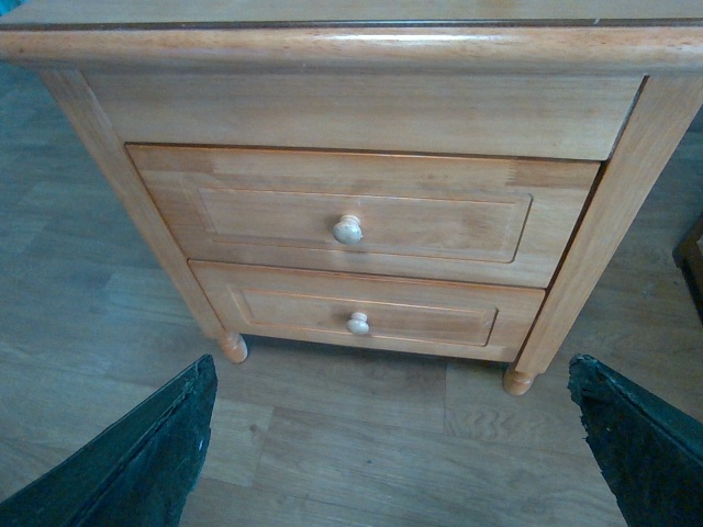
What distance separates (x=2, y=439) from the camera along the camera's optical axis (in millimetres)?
626

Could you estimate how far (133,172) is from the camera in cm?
37.8

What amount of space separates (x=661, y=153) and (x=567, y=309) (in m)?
0.184

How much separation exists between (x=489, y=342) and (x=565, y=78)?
0.314m

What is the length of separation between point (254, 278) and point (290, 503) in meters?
0.294

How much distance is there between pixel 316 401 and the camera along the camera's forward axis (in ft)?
2.050

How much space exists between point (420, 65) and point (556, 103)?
8.9cm

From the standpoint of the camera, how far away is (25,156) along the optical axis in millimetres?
1080

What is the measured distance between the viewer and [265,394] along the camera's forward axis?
637 millimetres

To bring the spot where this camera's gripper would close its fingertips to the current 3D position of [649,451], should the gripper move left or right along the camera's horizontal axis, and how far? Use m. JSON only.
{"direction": "right", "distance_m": 0.045}

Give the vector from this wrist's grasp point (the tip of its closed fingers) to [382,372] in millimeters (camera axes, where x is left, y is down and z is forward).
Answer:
(-37, 130, 543)

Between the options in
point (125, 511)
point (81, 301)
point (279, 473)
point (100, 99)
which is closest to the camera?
point (125, 511)

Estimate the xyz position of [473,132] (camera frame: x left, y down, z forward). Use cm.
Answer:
(-8.2, -9.2, 29.4)

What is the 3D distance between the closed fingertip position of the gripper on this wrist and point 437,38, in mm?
213

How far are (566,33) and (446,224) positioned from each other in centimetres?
16.5

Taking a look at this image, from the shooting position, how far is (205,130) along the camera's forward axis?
0.329 m

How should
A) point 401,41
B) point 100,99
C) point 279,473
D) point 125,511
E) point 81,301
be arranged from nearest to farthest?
point 125,511, point 401,41, point 100,99, point 279,473, point 81,301

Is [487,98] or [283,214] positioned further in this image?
[283,214]

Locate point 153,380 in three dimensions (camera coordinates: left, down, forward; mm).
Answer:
(305, 171, 666)

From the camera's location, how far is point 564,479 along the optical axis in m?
0.537

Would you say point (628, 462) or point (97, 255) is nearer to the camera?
point (628, 462)

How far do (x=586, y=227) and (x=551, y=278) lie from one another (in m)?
0.070

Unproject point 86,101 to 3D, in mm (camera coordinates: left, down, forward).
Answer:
(200, -126, 326)

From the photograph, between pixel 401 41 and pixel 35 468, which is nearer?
pixel 401 41

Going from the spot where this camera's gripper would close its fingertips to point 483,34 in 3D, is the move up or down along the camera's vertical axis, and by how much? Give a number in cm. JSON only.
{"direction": "up", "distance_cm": 15.2}

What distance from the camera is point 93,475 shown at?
0.063 meters

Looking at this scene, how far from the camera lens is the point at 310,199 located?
37.0 centimetres
